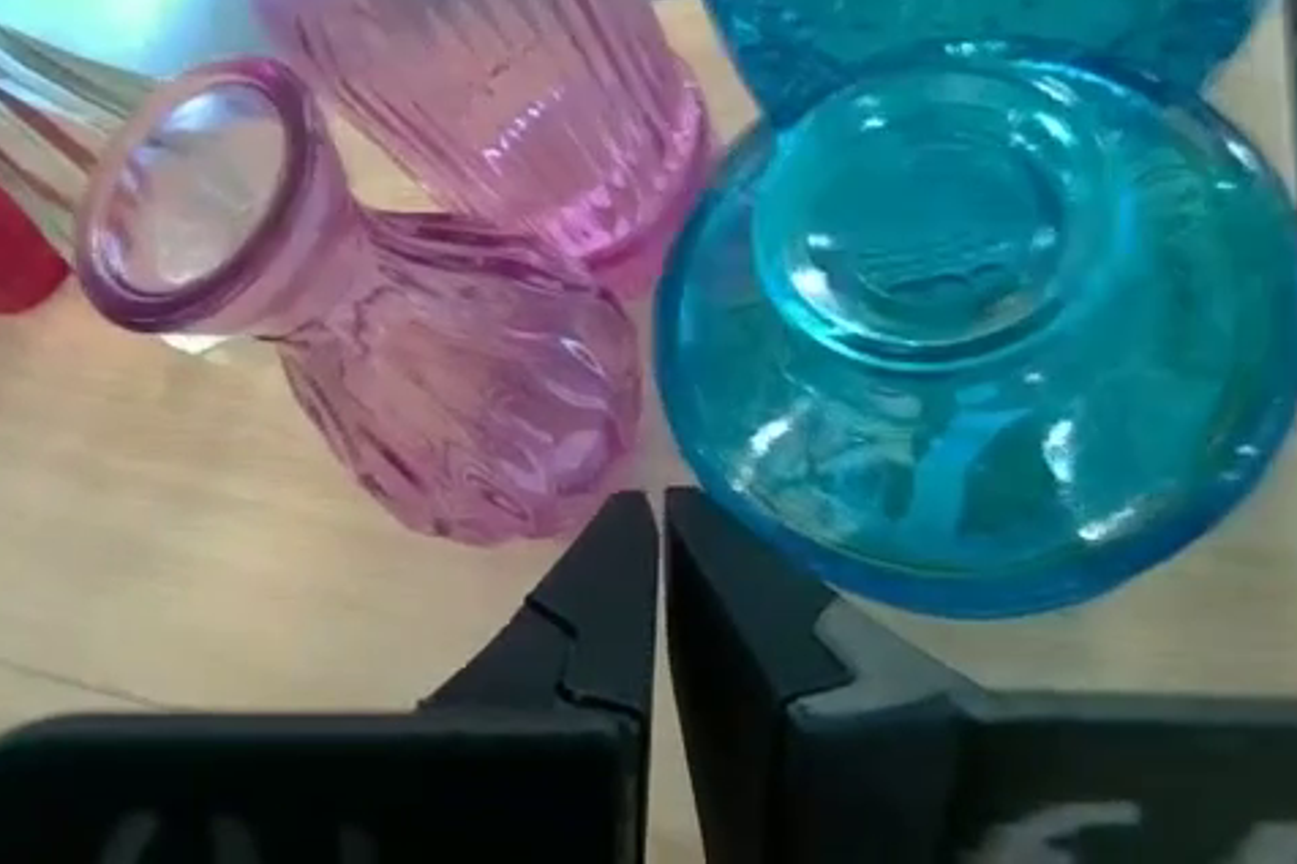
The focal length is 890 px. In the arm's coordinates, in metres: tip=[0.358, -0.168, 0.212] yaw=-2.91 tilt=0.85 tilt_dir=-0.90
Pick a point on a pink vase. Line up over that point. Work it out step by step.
Pink vase: at (459, 402)
Where the gripper would land: (793, 601)
Error right in the picture ≈ -0.037 m
Error up in the picture ≈ 0.026 m
Picture right, in the arm's axes = (cos(yaw), sin(yaw)) = (cos(-2.91), sin(-2.91)) = (-0.973, -0.230)
Picture up, in the arm's axes = (-sin(yaw), cos(yaw)) = (0.230, -0.973)
Move = error right · picture right + error up · picture up = -0.037 · (-0.973, -0.230) + 0.026 · (0.230, -0.973) = (0.042, -0.017) m
New position = tip + move = (0.358, -0.168) + (0.042, -0.017) = (0.400, -0.185) m
Length of the move = √(0.042² + (-0.017)²) = 0.045 m
Lined up before moving (within 0.02 m)? 0.045 ≥ 0.02, so no
